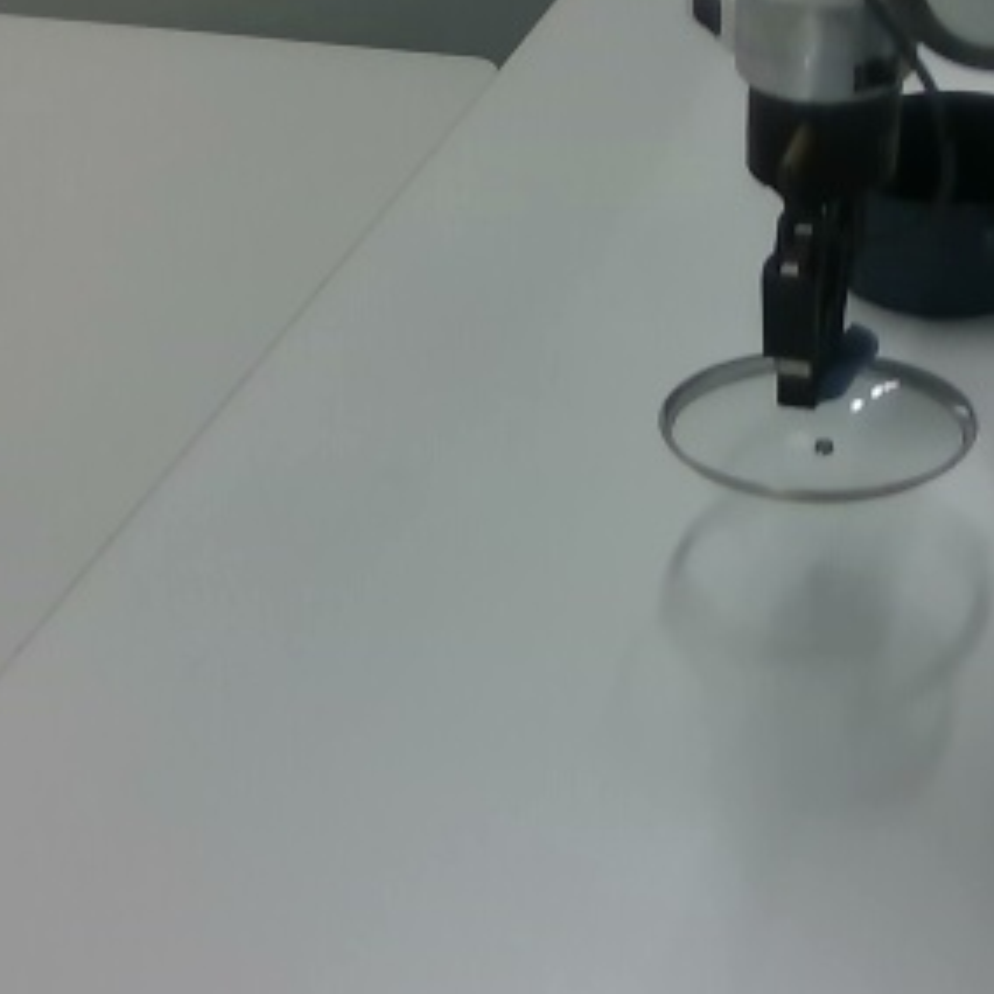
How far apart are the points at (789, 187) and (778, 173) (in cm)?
0.9
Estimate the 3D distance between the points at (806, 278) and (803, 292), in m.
0.009
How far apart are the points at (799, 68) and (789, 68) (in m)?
0.005
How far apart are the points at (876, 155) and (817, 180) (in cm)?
3.1
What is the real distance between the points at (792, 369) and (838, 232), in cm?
7.5
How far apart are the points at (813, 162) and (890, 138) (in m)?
0.041
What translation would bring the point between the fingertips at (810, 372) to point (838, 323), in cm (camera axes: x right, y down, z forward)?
1.7, -2.7, 0.9
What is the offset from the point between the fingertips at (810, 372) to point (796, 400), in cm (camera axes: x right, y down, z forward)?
-1.3, 1.7, -3.4
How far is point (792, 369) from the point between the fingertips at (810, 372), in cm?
4.8
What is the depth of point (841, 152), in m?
1.027
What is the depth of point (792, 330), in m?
1.084
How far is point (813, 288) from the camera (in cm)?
103.8
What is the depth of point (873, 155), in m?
1.034
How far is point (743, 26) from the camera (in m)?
1.015
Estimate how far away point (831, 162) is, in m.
1.030
